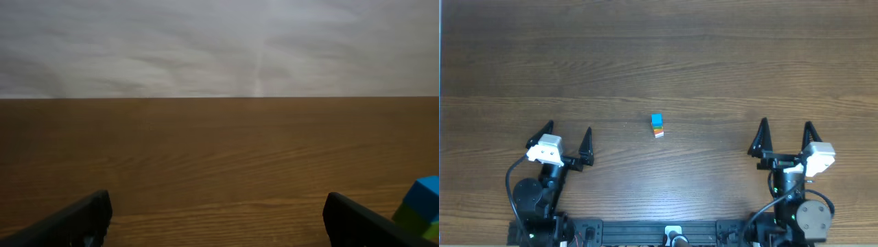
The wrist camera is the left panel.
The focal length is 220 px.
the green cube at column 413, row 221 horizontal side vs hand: Right.
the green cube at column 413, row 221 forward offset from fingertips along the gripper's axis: 9.6 centimeters.
